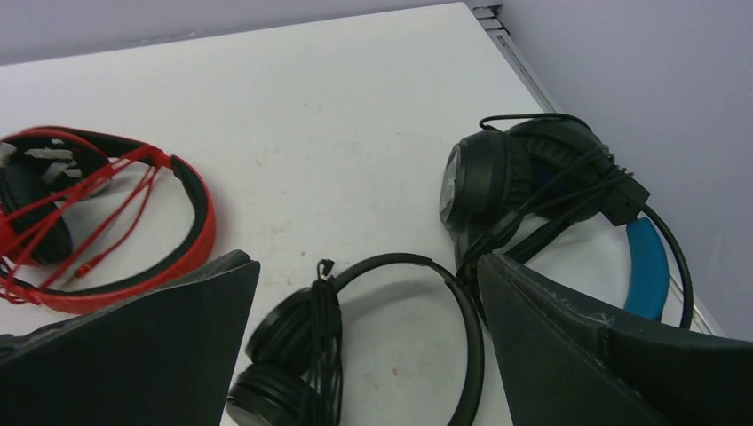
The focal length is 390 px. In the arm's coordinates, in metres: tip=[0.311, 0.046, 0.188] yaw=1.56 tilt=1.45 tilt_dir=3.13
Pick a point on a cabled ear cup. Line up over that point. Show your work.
Cabled ear cup: at (22, 186)
Where the gripper would land: (370, 363)
Error right in the image ≈ -0.271 m
Error up in the image ≈ 0.114 m
Image right, in the arm's axes = (cos(yaw), sin(yaw)) = (cos(1.56), sin(1.56)) = (0.011, 1.000)
Image up, in the arm's axes = (-sin(yaw), cos(yaw)) = (-1.000, 0.011)
Move = error right × image right + error up × image up = -0.271 × (0.011, 1.000) + 0.114 × (-1.000, 0.011) = (-0.117, -0.270) m
New position = tip + move = (0.311, 0.046) + (-0.117, -0.270) = (0.194, -0.224) m
Length of the move = √((-0.117)² + (-0.270)²) = 0.294 m
Lined up to begin with (within 0.02 m)? 0.294 ≥ 0.02, so no
